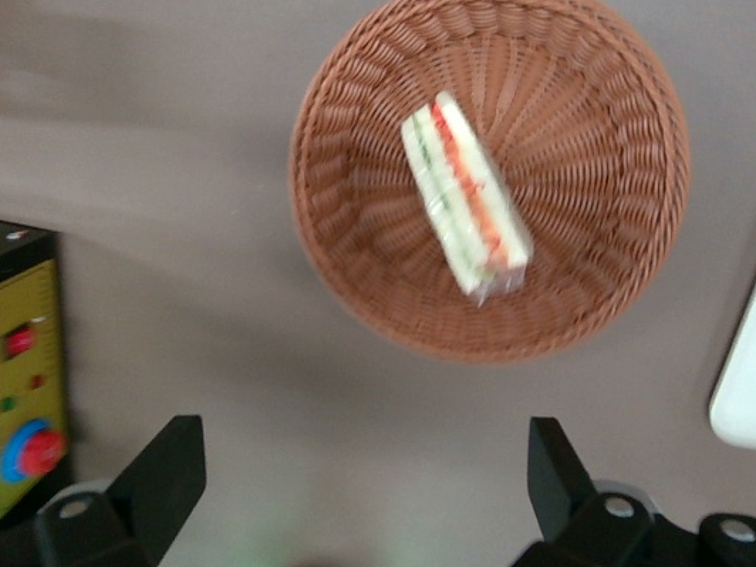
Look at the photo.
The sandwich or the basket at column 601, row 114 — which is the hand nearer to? The sandwich
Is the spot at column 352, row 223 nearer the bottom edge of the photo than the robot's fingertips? No
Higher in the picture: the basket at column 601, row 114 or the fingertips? The basket at column 601, row 114
